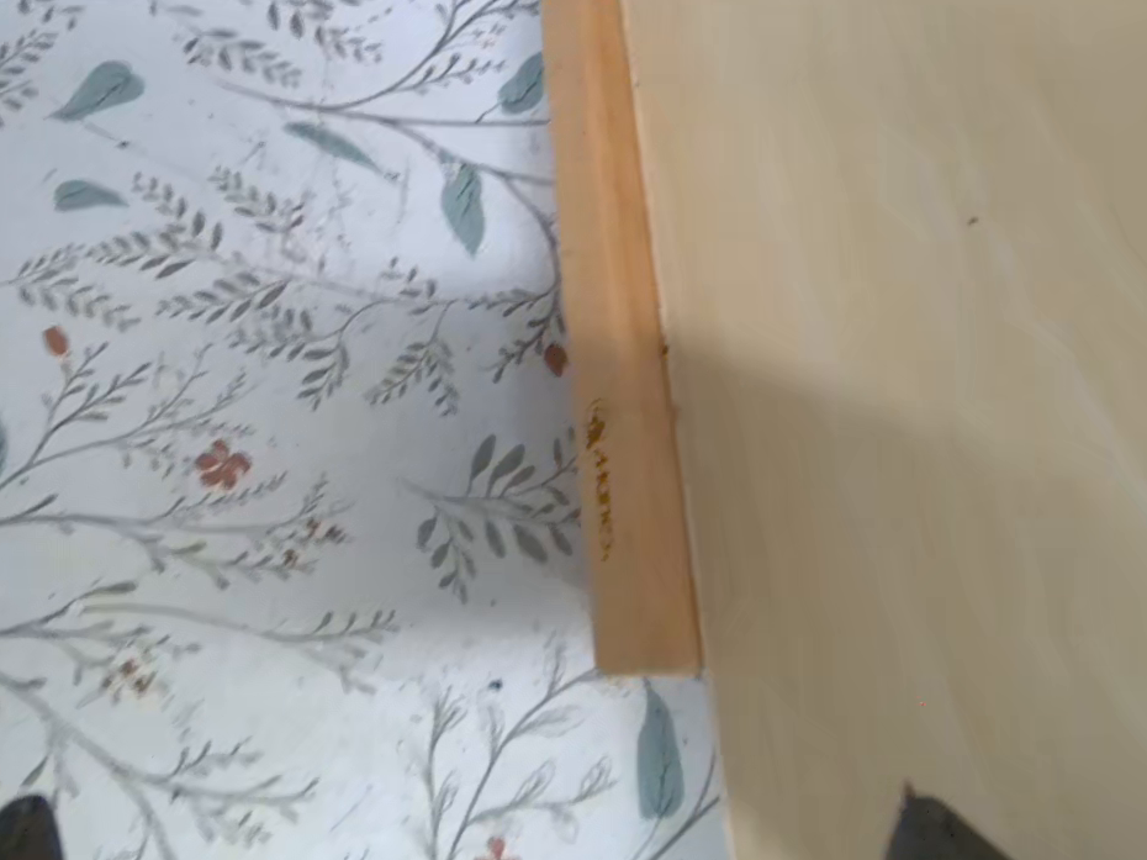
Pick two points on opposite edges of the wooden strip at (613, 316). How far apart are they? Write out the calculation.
Physical span ≈ 2.3 cm
Opposite edges: (568, 322), (658, 312)
Apparent span = √((658 − 568)² + (322 − 312)²) = 91 px
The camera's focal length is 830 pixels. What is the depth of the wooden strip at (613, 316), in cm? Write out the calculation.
Depth = focal length × physical span / apparent span = 830 × 2.3 / 91 = 21.0 cm
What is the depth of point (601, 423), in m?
0.208
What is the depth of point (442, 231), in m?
0.285
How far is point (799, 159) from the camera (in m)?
0.181
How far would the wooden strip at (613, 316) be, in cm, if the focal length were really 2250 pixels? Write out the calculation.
Depth = focal length × physical span / apparent span = 2250 × 2.3 / 91 = 56.9 cm
